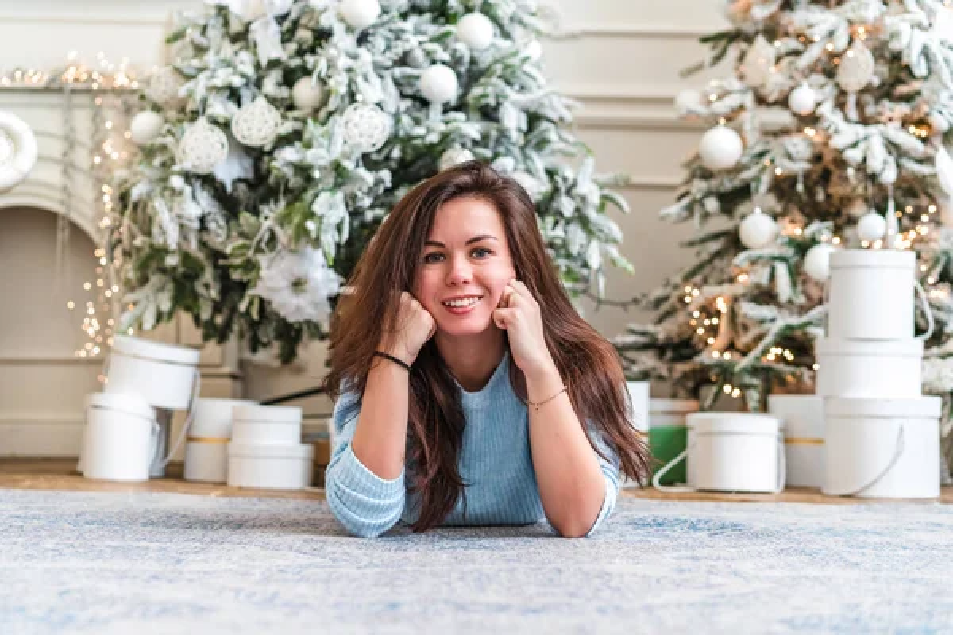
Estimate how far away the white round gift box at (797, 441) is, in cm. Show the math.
Endpoints: (796, 394), (796, 487)
Physical size: about 21.8 cm
Size in pixels = 487 - 394 = 93 px
Focal length: about 1330 px
Distance = focal length * physical size / size in pixels = 1330 * 21.8 / 93 = 311.8 cm
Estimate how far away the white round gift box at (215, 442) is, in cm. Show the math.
Endpoints: (226, 398), (202, 482)
Physical size: about 20.4 cm
Size in pixels = sqrt((226 - 202)^2 + (482 - 398)^2) = 87 px
Distance = focal length * physical size / size in pixels = 1330 * 20.4 / 87 = 311.9 cm
